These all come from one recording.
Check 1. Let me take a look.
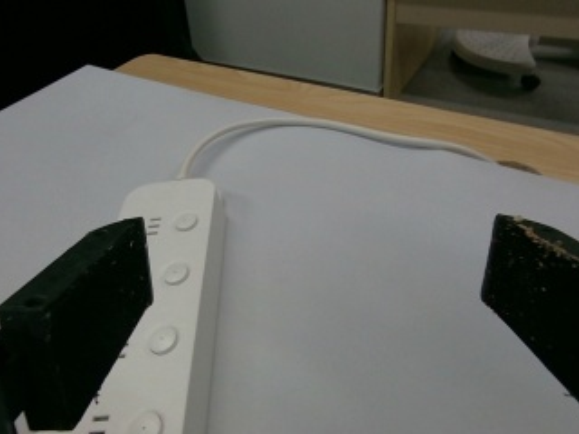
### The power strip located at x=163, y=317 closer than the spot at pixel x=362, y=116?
Yes.

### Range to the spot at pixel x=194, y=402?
Its depth is about 181 mm.

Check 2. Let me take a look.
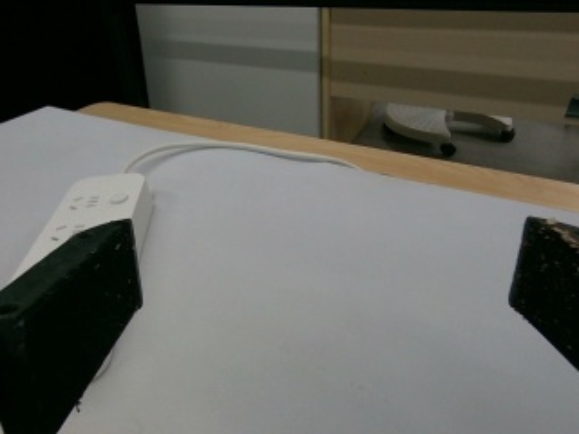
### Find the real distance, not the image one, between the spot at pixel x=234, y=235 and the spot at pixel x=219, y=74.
That's roughly 1495 mm.

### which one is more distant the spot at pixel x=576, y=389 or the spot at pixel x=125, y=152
My answer is the spot at pixel x=125, y=152.

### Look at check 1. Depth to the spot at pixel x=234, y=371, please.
About 213 mm.

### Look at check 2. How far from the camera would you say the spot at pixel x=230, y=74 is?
It's roughly 1649 mm from the lens.

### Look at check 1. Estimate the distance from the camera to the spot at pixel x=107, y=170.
Close to 368 mm.

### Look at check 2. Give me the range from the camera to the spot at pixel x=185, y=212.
I'd say 368 mm.

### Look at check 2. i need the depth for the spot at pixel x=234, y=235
Maybe 335 mm.

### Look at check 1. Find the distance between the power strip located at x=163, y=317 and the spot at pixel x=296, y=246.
Looks like 103 mm.

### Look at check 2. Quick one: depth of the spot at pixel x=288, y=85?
Roughly 1564 mm.

